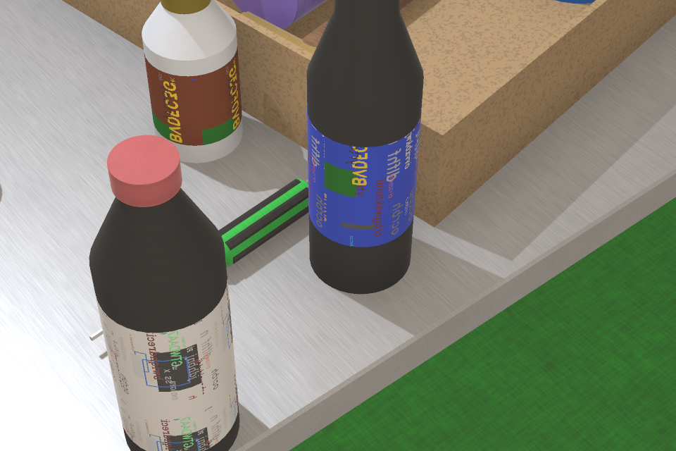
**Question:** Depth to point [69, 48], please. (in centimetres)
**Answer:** Depth: 86.9 cm.

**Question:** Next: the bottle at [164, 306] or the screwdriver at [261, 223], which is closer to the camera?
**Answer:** The bottle.

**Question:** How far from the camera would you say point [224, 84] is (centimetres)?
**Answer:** 75.6 cm, roughly.

